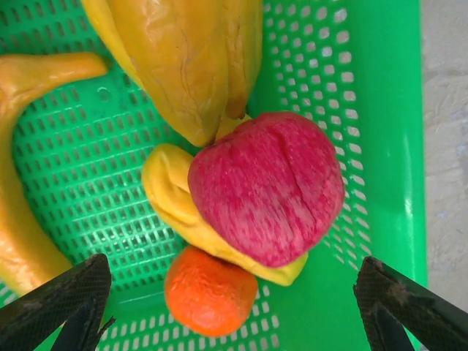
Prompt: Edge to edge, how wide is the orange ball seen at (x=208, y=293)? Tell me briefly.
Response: Width-wise, the orange ball seen at (x=208, y=293) comes in at 5.4 cm.

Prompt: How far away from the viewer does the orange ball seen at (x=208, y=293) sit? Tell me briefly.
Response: Measured from the camera, the orange ball seen at (x=208, y=293) is 16.2 cm away.

